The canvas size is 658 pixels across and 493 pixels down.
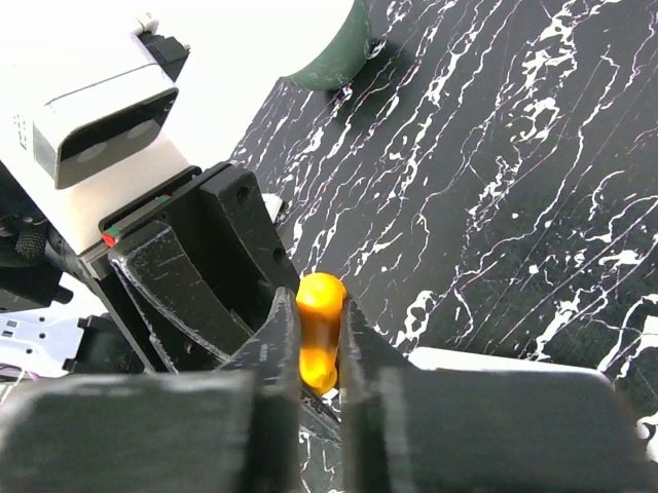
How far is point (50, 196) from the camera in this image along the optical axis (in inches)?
5.45

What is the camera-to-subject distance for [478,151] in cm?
36.4

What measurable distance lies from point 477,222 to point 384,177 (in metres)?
0.13

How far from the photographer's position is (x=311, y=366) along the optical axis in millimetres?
145

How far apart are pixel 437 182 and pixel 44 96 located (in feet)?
1.08

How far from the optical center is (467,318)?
12.18 inches

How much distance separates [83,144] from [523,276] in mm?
279

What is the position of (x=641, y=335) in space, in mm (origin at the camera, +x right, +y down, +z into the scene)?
(179, 49, 232)

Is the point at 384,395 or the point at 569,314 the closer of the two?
the point at 384,395

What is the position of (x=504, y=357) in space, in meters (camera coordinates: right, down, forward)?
(0.119, 0.074, 0.278)

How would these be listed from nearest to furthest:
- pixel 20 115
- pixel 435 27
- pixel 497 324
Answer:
pixel 20 115 < pixel 497 324 < pixel 435 27

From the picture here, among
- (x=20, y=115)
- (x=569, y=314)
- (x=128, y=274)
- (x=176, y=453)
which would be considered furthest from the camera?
(x=569, y=314)

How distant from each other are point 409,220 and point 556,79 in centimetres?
17.1

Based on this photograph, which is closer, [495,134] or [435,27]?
[495,134]

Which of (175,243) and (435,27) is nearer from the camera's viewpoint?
(175,243)

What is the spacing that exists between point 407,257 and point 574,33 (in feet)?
0.79

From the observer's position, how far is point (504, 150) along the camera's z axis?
345 millimetres

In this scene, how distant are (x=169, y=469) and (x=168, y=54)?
136 mm

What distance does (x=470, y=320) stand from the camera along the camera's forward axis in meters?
0.31

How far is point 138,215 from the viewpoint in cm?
15.2

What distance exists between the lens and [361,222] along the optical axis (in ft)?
1.42

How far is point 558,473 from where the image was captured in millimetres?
33

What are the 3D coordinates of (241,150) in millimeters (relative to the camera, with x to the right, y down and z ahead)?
(-166, -181, 724)
